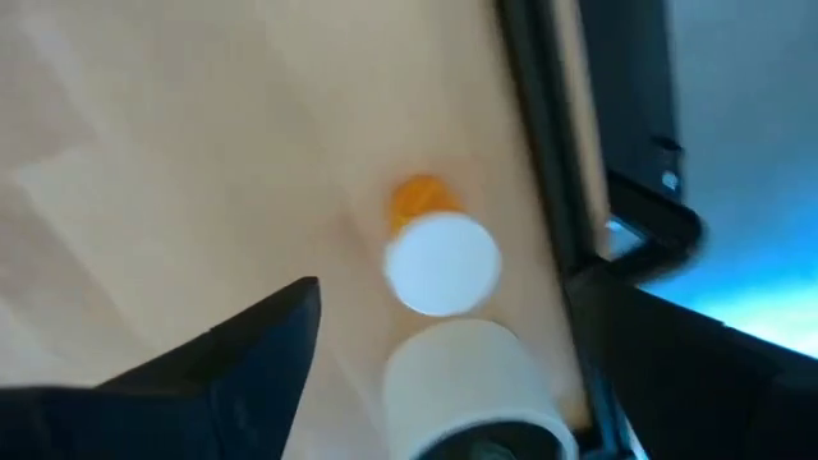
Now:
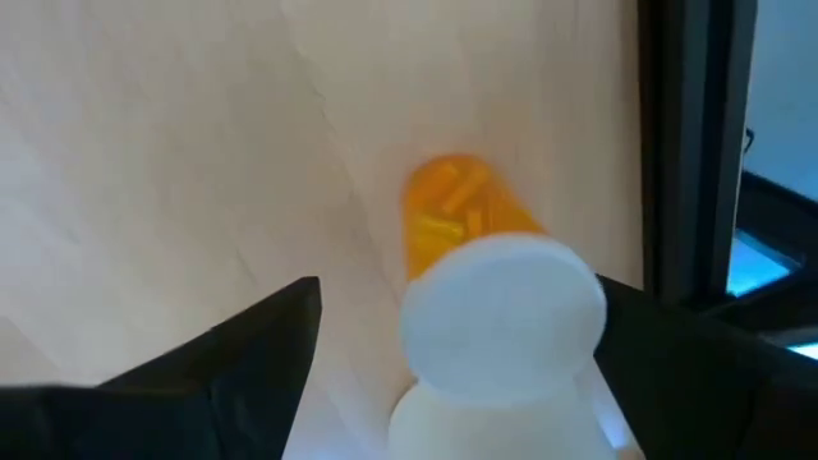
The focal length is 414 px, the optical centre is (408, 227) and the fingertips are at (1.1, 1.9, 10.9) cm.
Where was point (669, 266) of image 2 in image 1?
[563, 247]
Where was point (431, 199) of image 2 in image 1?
[405, 206]
